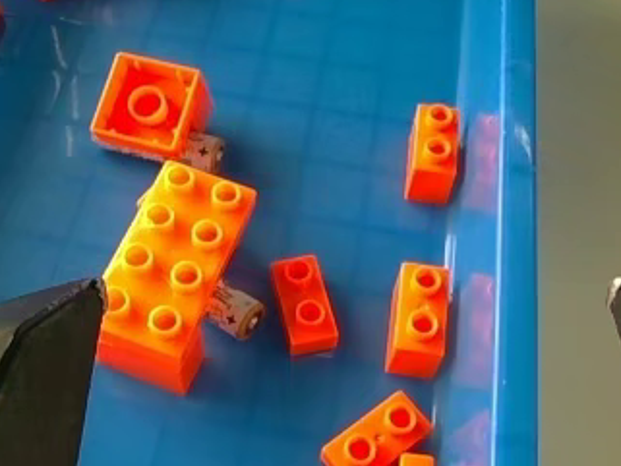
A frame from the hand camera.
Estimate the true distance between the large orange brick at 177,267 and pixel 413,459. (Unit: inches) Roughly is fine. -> 3 inches
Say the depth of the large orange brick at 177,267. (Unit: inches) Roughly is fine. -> 8 inches
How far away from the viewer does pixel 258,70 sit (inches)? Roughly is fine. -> 12 inches
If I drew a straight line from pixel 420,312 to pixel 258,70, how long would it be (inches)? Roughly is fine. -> 5 inches
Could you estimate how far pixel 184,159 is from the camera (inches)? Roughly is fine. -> 10 inches
